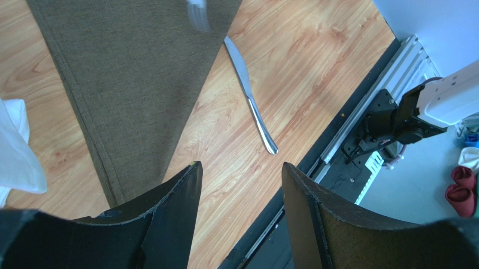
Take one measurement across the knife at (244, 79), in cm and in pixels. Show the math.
Real size ≈ 22.1 cm
Opposite edges: (228, 37), (273, 154)
Apparent size = √((273 - 228)² + (154 - 37)²) = 125 px
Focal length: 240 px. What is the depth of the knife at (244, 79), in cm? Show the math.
Depth = focal length × real size / apparent size = 240 × 22.1 / 125 = 42.4 cm
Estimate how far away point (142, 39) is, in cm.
35.9
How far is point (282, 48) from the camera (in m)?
0.463
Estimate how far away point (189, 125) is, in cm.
38.1
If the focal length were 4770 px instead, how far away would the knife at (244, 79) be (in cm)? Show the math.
Depth = focal length × real size / apparent size = 4770 × 22.1 / 125 = 843.3 cm
